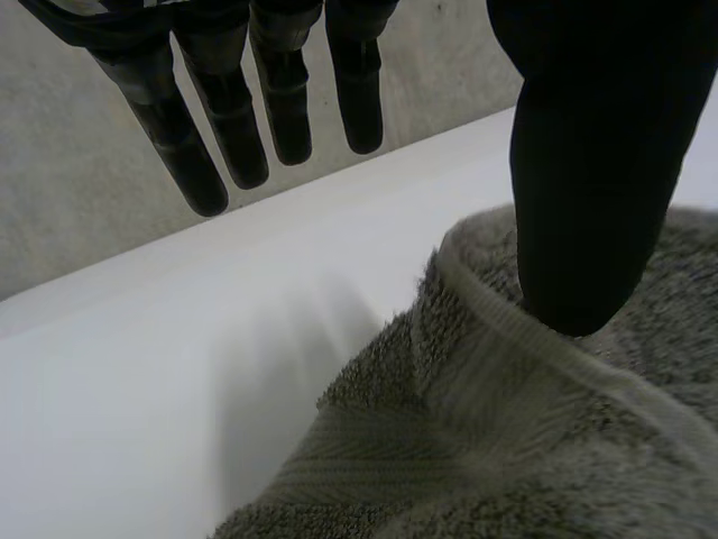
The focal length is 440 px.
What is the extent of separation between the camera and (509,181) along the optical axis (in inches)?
14.66

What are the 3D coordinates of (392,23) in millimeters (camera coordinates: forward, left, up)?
(550, -40, 315)

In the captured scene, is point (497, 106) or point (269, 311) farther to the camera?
point (497, 106)

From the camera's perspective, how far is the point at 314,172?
1.943ft

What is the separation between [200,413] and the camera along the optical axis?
0.708 feet

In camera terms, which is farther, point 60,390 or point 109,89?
point 109,89

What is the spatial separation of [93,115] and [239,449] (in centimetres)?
47.3

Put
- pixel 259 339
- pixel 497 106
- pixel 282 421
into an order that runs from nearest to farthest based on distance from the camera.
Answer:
pixel 282 421
pixel 259 339
pixel 497 106

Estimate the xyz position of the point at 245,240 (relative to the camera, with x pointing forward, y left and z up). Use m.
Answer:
(0.442, 0.115, 0.033)

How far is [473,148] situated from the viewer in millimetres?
494

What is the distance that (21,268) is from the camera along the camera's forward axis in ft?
1.749

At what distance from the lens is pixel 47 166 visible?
502 millimetres

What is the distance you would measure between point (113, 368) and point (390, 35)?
0.496 metres

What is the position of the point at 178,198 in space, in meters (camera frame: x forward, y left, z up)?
(0.555, 0.229, 0.095)

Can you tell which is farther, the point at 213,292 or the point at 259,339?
the point at 213,292

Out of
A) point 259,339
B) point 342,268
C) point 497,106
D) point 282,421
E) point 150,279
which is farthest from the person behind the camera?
point 497,106

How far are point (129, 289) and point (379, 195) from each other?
0.256 meters

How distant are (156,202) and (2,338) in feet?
0.726

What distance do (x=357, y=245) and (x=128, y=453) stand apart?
0.670ft

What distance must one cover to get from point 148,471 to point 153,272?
288mm

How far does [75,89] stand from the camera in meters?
0.482

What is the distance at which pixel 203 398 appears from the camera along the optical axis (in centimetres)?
22.6

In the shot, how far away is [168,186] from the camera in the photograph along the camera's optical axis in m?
0.546
